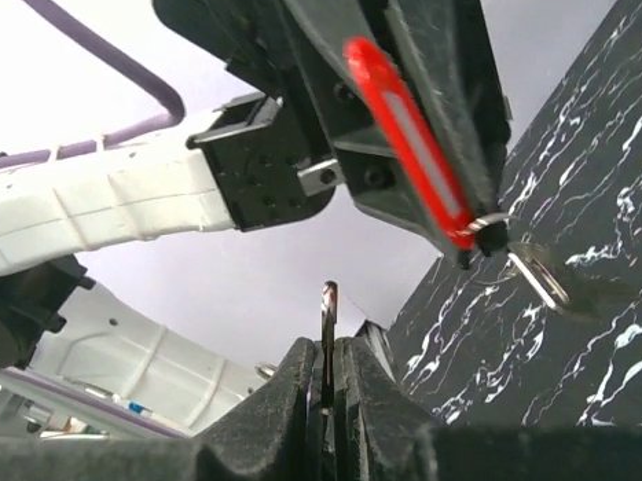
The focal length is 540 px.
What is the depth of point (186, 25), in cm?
25.0
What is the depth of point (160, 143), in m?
0.29
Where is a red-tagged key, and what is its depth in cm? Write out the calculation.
Position in the image: (395, 112)
Opposite edges: (353, 39), (473, 245)
Size in pixels = √((473 - 353)² + (245 - 39)²) = 238 px
Actual size ≈ 4.9 cm
Depth = focal length × actual size / size in pixels = 540 × 4.9 / 238 = 11.1 cm
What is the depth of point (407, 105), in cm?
11.5
